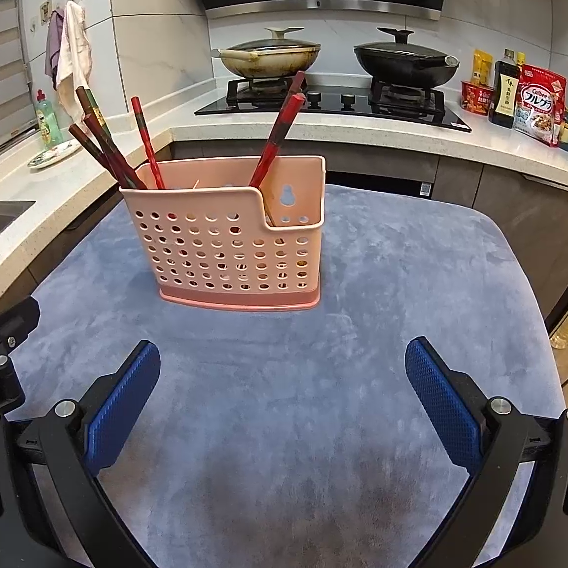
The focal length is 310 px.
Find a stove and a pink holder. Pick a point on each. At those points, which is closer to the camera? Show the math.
Stove: pixel (384, 99), depth ~ 80.1 cm
Pink holder: pixel (214, 253), depth ~ 27.8 cm
Depths: 27.8 < 80.1
Closer to the camera: pink holder
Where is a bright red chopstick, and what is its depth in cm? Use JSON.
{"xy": [294, 103], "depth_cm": 18.6}
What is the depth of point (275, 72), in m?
0.772
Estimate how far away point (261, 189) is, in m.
0.292
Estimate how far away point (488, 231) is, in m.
0.418
